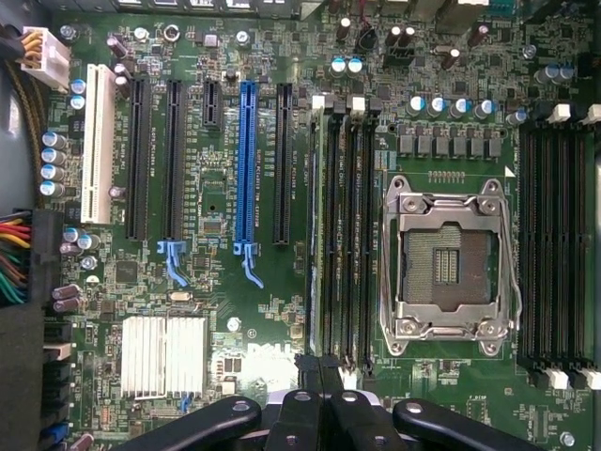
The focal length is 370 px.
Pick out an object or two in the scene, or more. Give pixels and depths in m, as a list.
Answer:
- ram (315,225): 0.213 m

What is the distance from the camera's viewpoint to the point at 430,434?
3.40 inches

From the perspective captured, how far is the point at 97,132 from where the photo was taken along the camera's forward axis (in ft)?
0.66

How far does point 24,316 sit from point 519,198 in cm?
27.4

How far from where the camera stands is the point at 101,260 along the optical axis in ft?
0.69

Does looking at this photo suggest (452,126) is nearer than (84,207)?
No

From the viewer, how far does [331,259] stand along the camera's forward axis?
21.4 centimetres

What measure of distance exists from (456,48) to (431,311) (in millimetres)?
157

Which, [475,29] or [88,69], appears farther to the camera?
[475,29]

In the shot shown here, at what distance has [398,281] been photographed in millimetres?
212

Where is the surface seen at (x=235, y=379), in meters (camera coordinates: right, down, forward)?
(-0.037, 0.086, 0.212)

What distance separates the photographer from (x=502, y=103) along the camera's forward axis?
0.727 feet

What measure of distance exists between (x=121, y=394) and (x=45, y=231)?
0.317 feet

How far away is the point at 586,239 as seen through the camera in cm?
21.9

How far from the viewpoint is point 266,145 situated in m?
0.22

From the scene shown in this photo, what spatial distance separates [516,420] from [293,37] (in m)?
0.26

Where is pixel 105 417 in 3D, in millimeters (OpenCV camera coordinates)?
(-111, 107, 209)
